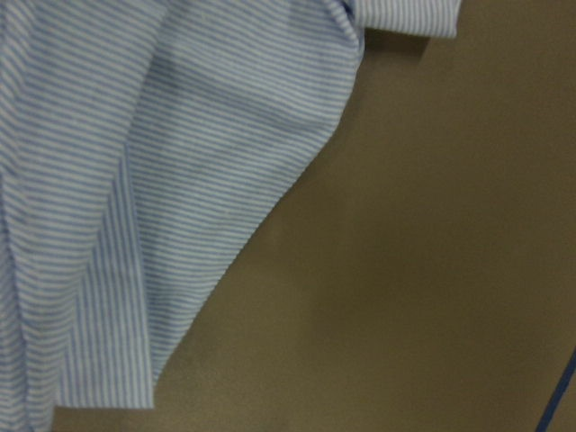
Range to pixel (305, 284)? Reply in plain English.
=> Looks like 19.1 cm.
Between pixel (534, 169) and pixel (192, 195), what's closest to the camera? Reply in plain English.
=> pixel (192, 195)
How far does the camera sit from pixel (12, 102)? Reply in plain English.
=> That's 12.3 cm.
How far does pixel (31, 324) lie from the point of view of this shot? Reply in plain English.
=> The camera is 13.8 cm from pixel (31, 324).
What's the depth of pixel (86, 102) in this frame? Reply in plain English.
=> Maybe 13.1 cm.
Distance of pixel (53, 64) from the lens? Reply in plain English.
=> 12.5 cm from the camera.
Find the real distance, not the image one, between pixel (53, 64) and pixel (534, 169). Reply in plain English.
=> Around 22.2 cm.
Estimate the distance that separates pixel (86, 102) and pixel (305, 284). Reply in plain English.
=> That's roughly 11.5 cm.
